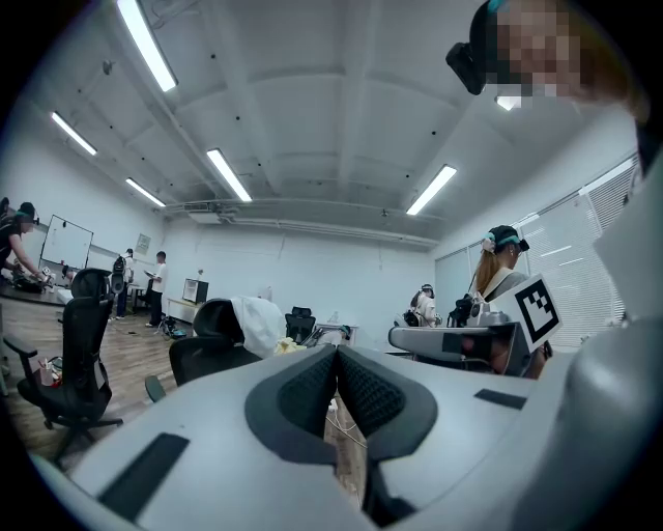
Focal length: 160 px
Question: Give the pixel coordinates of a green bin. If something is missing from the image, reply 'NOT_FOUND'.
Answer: NOT_FOUND

Question: Not the pixel distance, the real one: how far is the point at (269,211) from the point at (259,243)?
Answer: 1.0 m.

